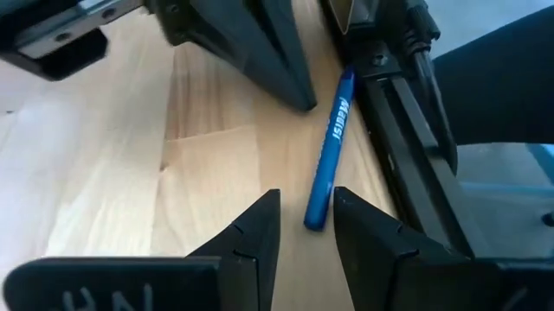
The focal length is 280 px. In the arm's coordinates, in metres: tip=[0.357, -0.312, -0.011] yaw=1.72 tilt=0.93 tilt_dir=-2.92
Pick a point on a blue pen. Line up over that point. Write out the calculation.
Blue pen: at (334, 142)
Going straight down, the gripper lands at: (305, 206)
Offset right in the picture ~ 0.013 m
Offset up in the picture ~ 0.024 m
Picture right, in the arm's axes = (cos(yaw), sin(yaw)) = (cos(1.72), sin(1.72)) = (-0.149, 0.989)
Picture up, in the arm's axes = (-sin(yaw), cos(yaw)) = (-0.989, -0.149)
Move = offset right * picture right + offset up * picture up = 0.013 * (-0.149, 0.989) + 0.024 * (-0.989, -0.149) = (-0.026, 0.009) m
Goal = tip + move = (0.357, -0.312) + (-0.026, 0.009) = (0.331, -0.303) m
Length of the move = sqrt((-0.026)**2 + 0.009**2) = 0.028 m
Lined up before the move (within 0.02 m)? 0.028 >= 0.02, so no
